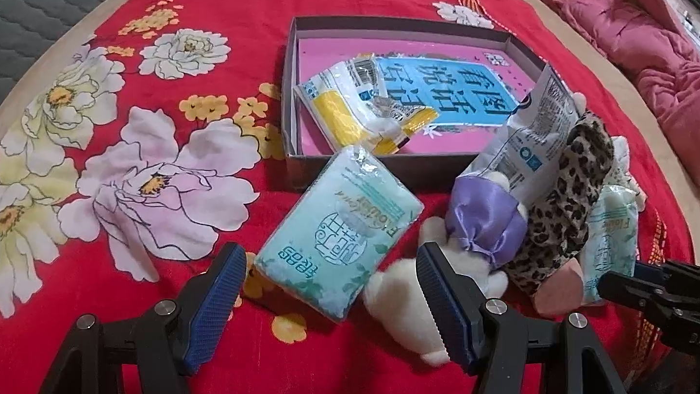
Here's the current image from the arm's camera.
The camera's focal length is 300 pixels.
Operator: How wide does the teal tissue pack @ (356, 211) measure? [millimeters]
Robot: ~48 mm
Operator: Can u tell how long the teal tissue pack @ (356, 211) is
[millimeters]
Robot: ~75 mm
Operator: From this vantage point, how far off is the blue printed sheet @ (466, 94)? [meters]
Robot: ~0.27 m
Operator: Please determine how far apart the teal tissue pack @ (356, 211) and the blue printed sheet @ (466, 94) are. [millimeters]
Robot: ~203 mm
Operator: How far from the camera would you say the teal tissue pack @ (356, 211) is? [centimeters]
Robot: ~14 cm
